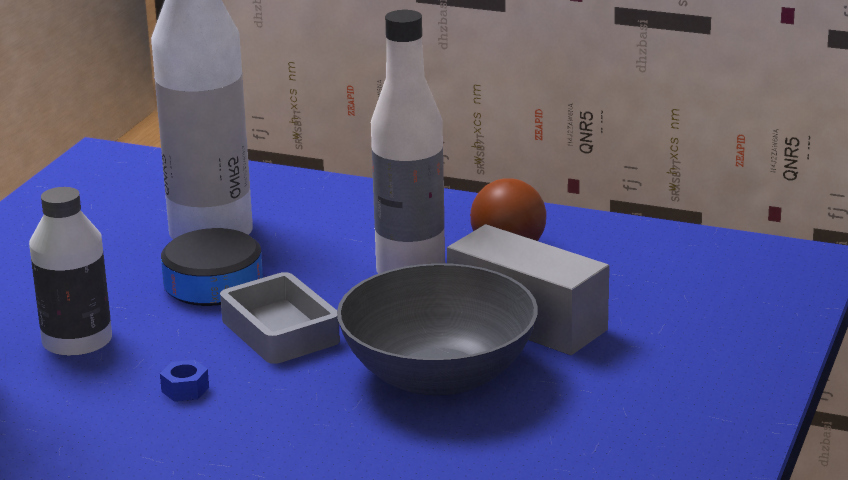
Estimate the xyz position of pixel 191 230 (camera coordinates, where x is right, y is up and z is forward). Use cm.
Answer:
(-20.6, 0.8, 171.8)

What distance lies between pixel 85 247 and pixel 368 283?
0.225 meters

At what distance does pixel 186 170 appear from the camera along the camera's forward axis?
1.691m

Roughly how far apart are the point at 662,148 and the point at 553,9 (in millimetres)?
185

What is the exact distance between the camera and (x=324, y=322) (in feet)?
5.075

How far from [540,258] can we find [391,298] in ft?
0.407

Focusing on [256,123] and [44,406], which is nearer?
[44,406]

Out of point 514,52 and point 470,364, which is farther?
point 514,52

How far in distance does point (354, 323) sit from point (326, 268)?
0.560 feet

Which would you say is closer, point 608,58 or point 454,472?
point 454,472

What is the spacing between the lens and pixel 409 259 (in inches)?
64.68

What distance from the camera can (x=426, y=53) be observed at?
81.92 inches

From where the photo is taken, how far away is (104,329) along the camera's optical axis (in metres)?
1.564

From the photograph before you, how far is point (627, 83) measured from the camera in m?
2.010

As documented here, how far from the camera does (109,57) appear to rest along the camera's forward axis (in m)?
3.994

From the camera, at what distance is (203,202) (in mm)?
1703

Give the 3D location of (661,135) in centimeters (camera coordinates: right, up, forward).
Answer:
(24.8, 10.9, 202.2)
